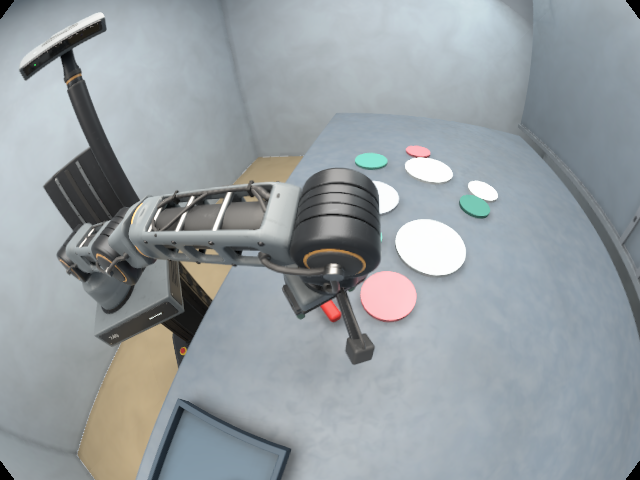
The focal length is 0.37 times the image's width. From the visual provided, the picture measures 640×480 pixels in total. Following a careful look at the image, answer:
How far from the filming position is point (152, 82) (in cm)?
124.5

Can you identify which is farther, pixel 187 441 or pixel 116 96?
pixel 116 96

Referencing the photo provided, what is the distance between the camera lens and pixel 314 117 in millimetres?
2467

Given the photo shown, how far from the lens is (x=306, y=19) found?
161.5 cm

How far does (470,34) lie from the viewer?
1.273 meters

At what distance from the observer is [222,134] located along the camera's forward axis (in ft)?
7.463

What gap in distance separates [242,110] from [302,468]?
10.364 ft

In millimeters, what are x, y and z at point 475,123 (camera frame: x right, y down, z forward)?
(1690, -1266, 1932)

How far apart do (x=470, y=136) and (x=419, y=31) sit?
1449mm

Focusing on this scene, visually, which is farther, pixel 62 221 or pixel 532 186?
pixel 62 221

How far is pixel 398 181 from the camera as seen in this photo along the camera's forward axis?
0.772 meters

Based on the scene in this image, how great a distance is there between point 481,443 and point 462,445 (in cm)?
4.0

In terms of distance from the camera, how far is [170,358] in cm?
120.4

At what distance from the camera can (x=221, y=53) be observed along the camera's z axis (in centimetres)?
186.0

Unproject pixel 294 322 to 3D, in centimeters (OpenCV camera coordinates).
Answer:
(-5.3, 17.1, 46.2)

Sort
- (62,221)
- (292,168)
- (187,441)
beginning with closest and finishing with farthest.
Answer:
(187,441), (62,221), (292,168)

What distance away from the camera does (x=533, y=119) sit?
39.80 inches

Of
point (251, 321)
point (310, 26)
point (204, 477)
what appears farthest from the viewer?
point (310, 26)

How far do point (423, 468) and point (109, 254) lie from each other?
58.0 cm

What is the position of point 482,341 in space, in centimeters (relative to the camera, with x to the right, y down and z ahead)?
(33.1, 20.7, 36.5)

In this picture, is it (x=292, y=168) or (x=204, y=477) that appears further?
(x=292, y=168)

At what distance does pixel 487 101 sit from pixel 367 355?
2752 mm

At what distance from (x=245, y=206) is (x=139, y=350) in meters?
1.851
